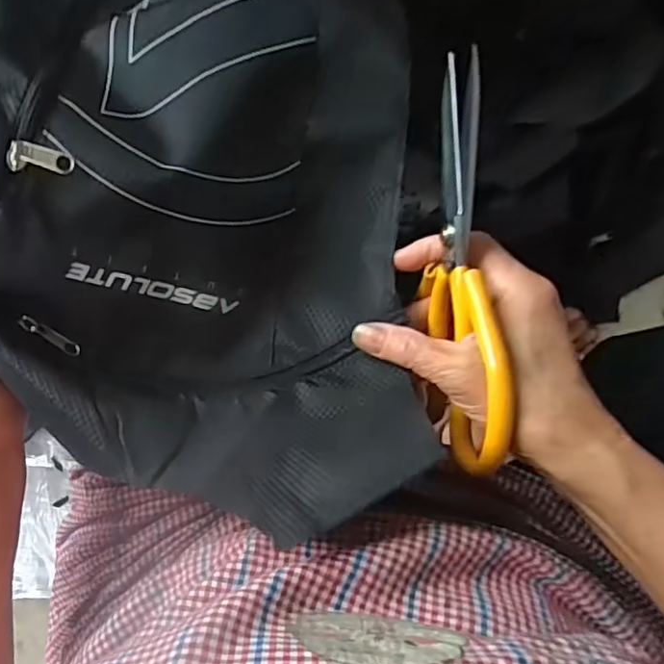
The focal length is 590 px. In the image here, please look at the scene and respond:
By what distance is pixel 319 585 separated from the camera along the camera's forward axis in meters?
0.24

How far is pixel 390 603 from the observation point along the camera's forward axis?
0.819ft

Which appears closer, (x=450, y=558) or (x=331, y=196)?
(x=450, y=558)

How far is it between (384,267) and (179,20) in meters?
0.17

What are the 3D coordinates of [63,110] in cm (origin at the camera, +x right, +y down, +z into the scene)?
(-13.2, -10.6, 29.1)

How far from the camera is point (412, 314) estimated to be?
0.37 metres

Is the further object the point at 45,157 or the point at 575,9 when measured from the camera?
the point at 575,9

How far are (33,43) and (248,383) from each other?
20.6 centimetres

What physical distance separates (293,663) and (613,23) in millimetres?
707

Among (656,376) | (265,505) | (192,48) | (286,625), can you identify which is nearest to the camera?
(286,625)

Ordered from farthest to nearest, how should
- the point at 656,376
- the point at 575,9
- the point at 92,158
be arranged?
the point at 575,9 > the point at 656,376 > the point at 92,158

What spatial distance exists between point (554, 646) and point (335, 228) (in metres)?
0.23

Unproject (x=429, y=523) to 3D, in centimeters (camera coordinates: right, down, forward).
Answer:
(4.4, 9.2, 28.2)

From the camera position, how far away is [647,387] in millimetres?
521

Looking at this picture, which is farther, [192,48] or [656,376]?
[656,376]

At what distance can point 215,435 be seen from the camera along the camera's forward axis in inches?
11.69

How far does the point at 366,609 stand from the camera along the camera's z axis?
24.5 centimetres

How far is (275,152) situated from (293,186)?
0.070 feet

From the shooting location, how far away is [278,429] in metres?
0.30

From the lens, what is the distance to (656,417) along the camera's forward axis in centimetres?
49.1

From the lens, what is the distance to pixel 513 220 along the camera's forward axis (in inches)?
27.88

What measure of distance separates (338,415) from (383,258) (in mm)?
100

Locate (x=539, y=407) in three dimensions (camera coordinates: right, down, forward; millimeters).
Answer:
(91, 39, 299)
